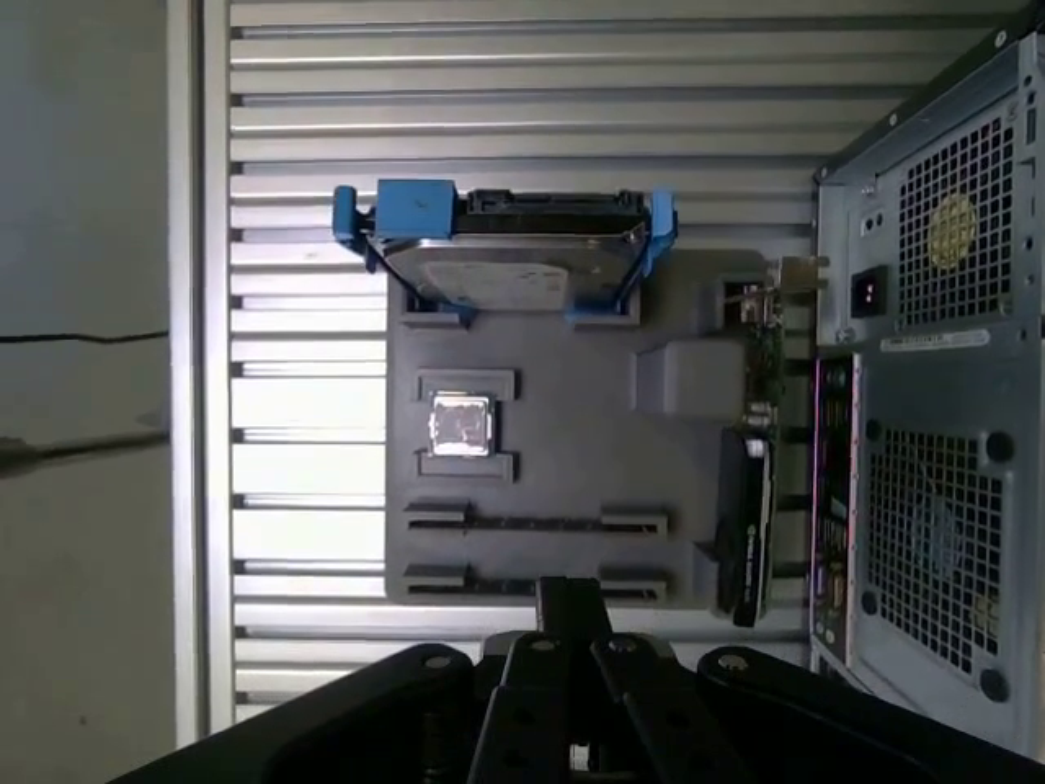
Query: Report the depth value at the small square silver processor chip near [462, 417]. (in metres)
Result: 0.359 metres.
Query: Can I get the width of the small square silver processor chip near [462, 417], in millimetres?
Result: 36 millimetres.
